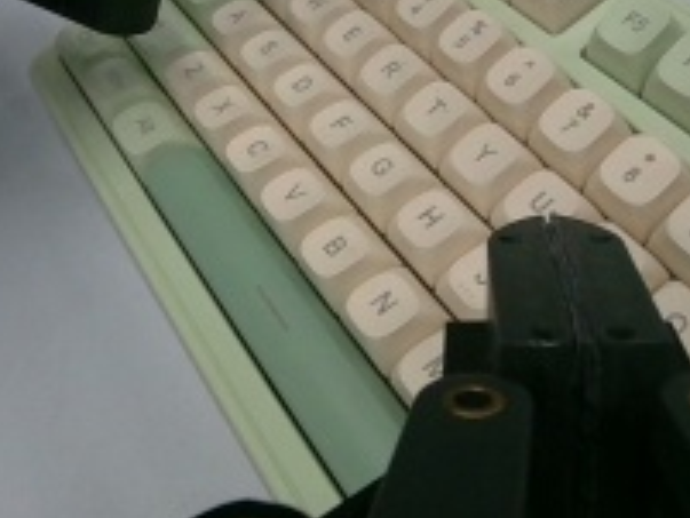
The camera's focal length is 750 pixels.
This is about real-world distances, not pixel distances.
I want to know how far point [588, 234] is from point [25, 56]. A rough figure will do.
0.25m

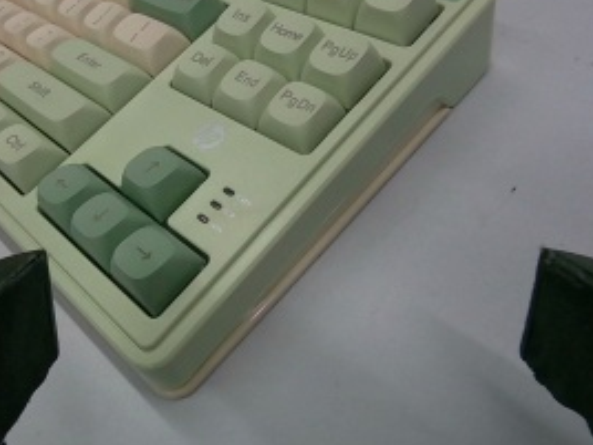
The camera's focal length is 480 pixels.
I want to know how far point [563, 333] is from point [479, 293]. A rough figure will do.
0.05m

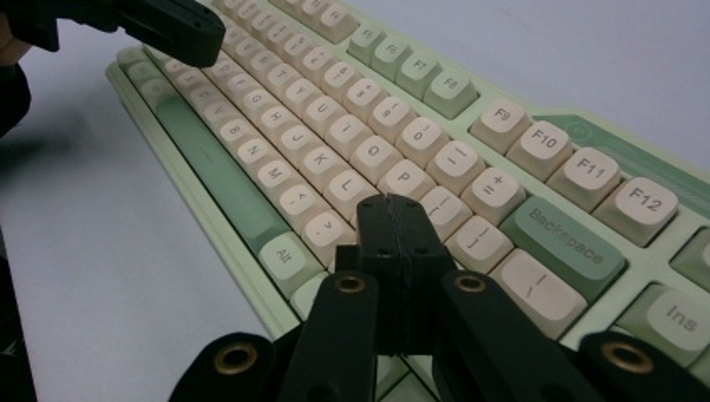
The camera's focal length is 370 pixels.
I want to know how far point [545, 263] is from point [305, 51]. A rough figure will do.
0.16m

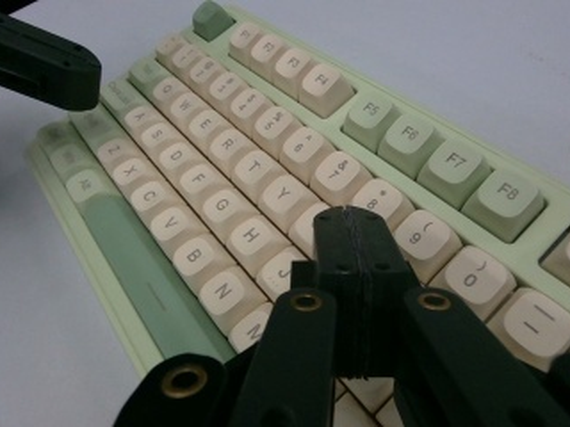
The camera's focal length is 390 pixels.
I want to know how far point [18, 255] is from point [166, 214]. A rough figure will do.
0.10m

